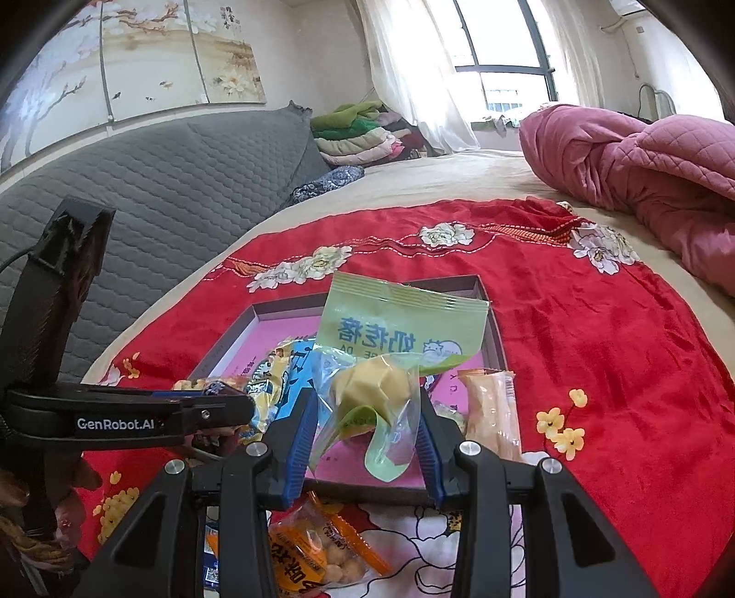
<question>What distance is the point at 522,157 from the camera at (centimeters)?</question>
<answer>Estimated at 106.5cm.</answer>
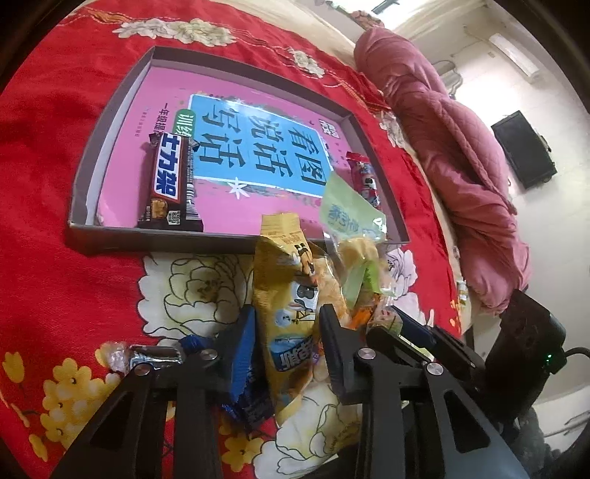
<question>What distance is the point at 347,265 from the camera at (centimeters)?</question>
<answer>Estimated at 14.7cm.</answer>
